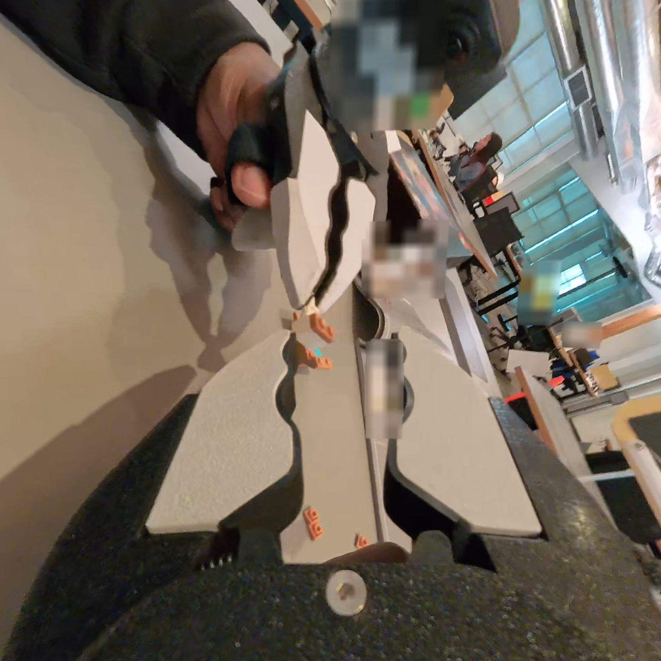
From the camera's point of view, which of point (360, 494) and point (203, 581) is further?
point (360, 494)

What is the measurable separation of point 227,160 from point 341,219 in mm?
63

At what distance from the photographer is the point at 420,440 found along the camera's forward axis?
0.077m

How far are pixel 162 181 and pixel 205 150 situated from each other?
0.122 feet

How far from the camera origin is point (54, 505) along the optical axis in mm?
121

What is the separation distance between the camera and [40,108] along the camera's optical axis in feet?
0.662

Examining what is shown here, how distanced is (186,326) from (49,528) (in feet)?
0.361

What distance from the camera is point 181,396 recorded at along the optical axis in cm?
17.6

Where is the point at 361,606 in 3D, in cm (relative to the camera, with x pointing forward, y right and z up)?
(4.5, 0.5, -4.0)

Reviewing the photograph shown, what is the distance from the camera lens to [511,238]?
313.9cm

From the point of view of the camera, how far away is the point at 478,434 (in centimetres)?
7.8

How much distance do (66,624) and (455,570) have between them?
2.27 inches

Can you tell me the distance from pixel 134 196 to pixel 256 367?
0.176m

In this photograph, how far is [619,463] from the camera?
2153 millimetres

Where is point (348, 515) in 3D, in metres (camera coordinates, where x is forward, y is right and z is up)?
(0.217, 0.012, -0.125)

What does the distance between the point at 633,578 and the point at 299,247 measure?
14.5 cm

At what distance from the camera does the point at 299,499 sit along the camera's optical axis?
0.073 metres

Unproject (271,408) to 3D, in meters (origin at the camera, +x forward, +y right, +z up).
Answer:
(0.088, -0.015, -0.021)

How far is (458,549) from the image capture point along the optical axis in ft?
0.197
